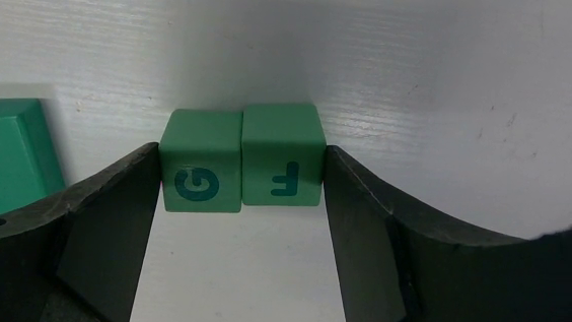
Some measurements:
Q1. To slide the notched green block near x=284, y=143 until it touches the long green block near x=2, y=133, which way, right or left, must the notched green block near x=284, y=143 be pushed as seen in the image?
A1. Left

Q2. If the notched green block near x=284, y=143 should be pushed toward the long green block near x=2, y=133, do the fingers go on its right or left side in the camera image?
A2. Right

